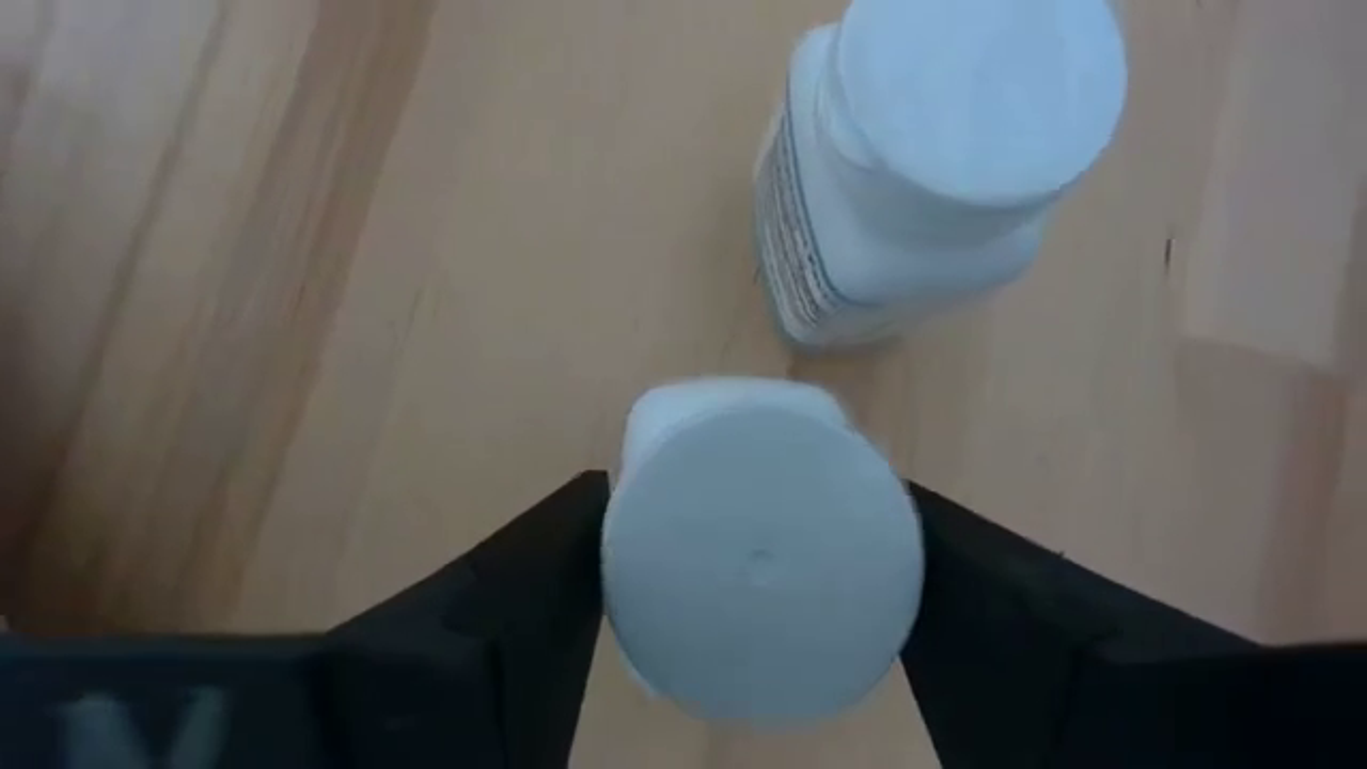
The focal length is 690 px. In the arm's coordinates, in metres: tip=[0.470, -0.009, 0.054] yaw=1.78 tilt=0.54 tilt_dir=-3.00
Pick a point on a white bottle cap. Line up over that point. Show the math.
White bottle cap: pixel (761, 530)
Where the gripper would land: (751, 511)
Offset right in the picture ≈ -0.002 m
Offset up in the picture ≈ -0.003 m
Picture right, in the arm's axes = (cos(yaw), sin(yaw)) = (cos(1.78), sin(1.78)) = (-0.208, 0.978)
Picture up, in the arm's axes = (-sin(yaw), cos(yaw)) = (-0.978, -0.208)
Move = offset right × picture right + offset up × picture up = -0.002 × (-0.208, 0.978) + (-0.003) × (-0.978, -0.208) = (0.003, -0.001) m
New position = tip + move = (0.470, -0.009) + (0.003, -0.001) = (0.473, -0.010) m
Length of the move = √(0.003² + (-0.001)²) = 0.003 m
Lined up before the move (within 0.02 m)? 0.003 < 0.02, so yes
